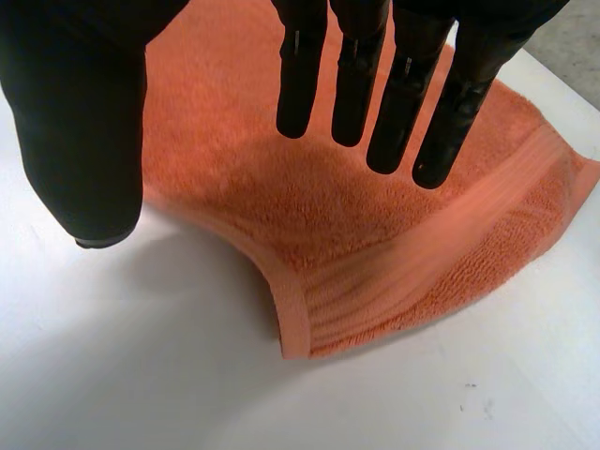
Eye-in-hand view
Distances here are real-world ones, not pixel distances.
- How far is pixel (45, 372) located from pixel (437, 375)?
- Measured in 3D, the distance from pixel (45, 372) to pixel (437, 375) is 6.0 inches.
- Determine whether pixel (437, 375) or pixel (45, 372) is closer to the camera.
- Between pixel (437, 375) and pixel (45, 372), the one closer to the camera is pixel (45, 372).
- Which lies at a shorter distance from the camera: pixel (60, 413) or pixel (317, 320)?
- For pixel (60, 413) versus pixel (317, 320), closer to the camera is pixel (60, 413).
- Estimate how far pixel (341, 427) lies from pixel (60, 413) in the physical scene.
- The real-world distance between pixel (60, 413) and pixel (341, 427) is approximately 3.7 inches.
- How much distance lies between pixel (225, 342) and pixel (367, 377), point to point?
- As the crow flies, pixel (225, 342) to pixel (367, 377) is 2.4 inches.
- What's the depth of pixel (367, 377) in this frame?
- The z-distance from the camera to pixel (367, 377) is 6.0 inches.
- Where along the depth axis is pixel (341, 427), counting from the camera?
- The range from the camera to pixel (341, 427) is 5.4 inches.
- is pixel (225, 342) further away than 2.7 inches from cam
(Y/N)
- Y.
